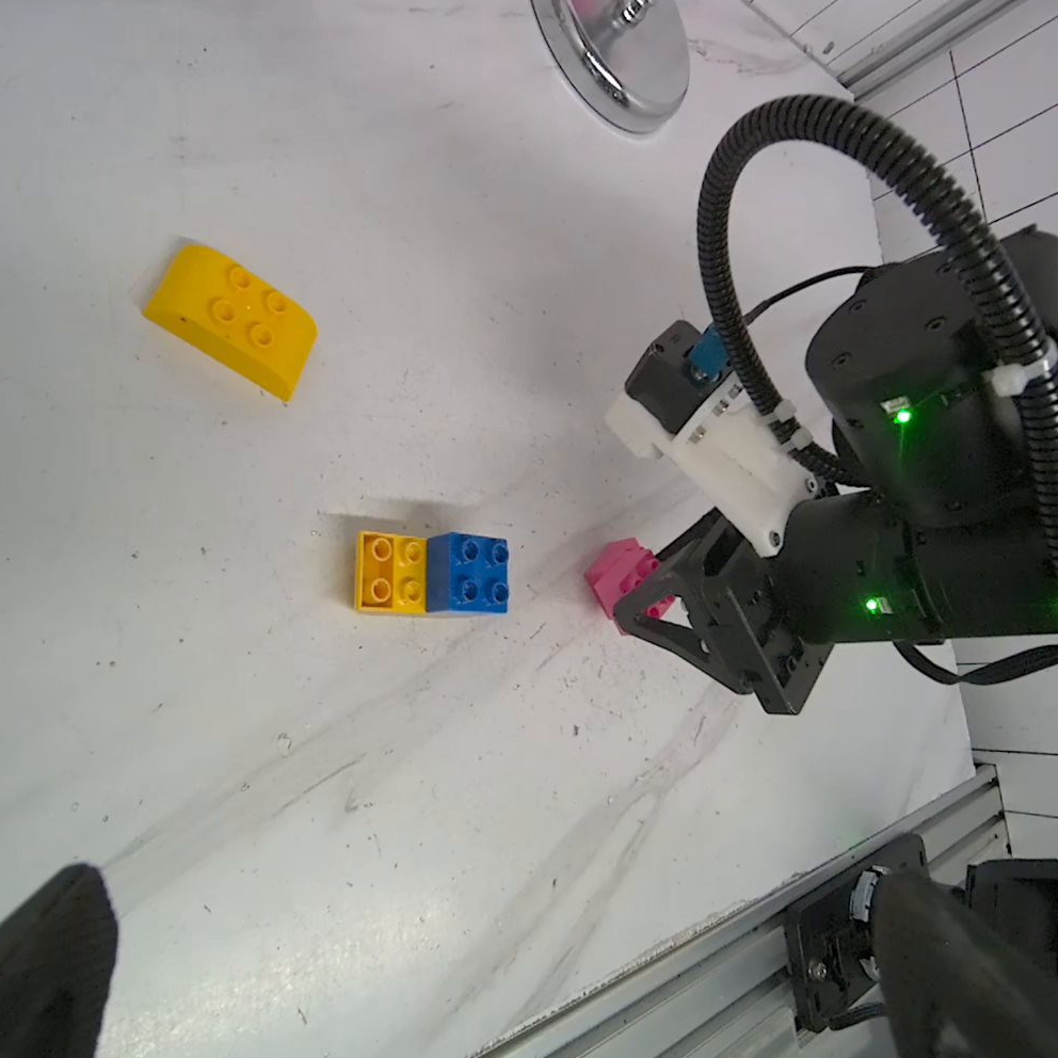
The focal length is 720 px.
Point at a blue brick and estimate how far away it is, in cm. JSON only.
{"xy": [468, 562], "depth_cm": 31.3}
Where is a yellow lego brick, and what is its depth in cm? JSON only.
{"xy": [212, 304], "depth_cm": 27.9}
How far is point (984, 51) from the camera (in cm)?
74.6
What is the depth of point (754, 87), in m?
0.660
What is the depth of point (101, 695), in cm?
24.9
